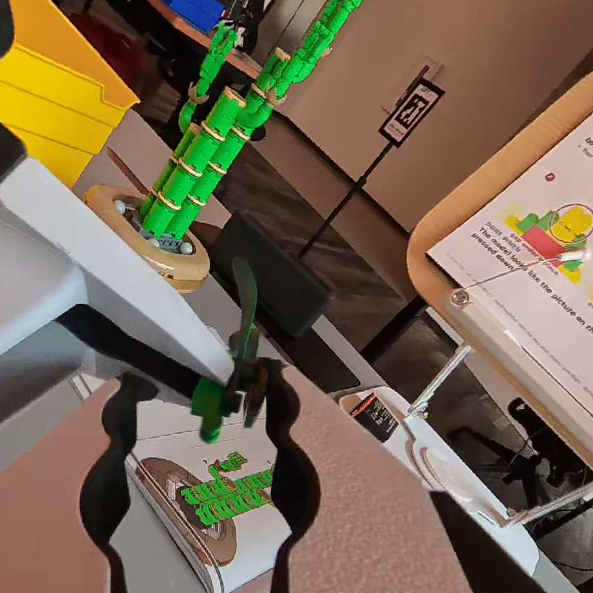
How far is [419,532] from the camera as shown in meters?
0.09

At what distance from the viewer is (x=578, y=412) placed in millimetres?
425

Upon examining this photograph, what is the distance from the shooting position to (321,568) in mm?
75

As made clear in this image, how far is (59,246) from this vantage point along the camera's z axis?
12.1 centimetres

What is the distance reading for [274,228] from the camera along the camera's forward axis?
4034 millimetres

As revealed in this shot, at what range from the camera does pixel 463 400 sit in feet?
12.38

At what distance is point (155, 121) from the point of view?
3.72 m

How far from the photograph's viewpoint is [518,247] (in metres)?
0.49

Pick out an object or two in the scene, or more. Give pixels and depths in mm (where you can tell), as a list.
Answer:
- wooden board (506,156): 522 mm
- part-built green bamboo model (215,154): 413 mm
- black block (267,273)
